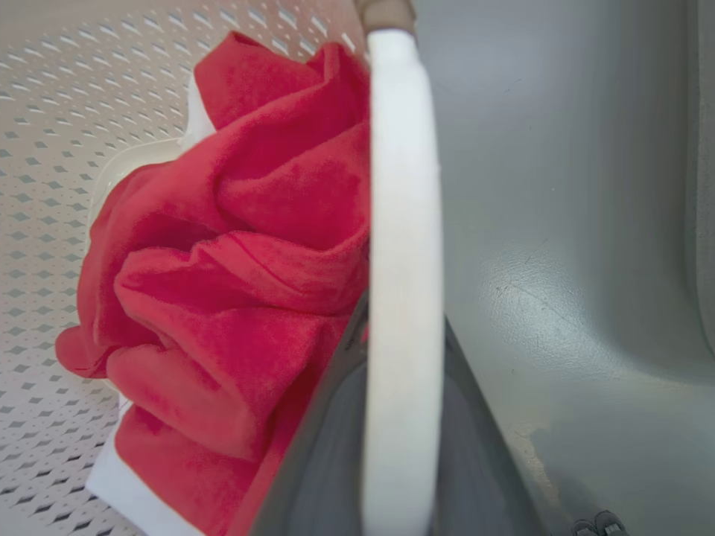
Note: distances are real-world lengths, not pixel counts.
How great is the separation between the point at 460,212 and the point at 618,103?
0.106 meters

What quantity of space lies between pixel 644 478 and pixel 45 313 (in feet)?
1.199

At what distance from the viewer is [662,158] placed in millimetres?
180

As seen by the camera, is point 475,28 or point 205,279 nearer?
point 205,279

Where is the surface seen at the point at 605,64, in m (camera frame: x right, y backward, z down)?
(0.142, -0.195, -0.117)

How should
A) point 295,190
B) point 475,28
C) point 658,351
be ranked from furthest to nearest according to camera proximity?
1. point 475,28
2. point 658,351
3. point 295,190

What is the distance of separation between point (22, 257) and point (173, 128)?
12.7cm

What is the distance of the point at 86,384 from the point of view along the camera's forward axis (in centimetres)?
24.6

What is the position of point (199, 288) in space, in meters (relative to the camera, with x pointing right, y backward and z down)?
(-0.051, -0.122, 0.007)

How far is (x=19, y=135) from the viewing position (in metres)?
0.228

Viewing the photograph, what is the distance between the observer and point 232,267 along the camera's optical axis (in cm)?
11.6

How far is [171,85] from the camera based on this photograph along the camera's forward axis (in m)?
0.217

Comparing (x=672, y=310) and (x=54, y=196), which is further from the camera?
(x=54, y=196)

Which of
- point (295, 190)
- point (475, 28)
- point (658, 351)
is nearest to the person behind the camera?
point (295, 190)

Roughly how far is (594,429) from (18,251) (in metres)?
0.354

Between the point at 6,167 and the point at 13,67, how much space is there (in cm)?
6.1

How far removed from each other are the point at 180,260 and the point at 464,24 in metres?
0.223

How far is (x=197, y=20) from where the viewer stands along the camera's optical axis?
16.2 cm

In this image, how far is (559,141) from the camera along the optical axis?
19.8 centimetres

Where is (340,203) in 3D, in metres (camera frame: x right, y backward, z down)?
(-0.005, -0.116, -0.020)

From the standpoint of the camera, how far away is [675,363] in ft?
0.541

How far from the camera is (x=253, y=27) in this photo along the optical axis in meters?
0.151
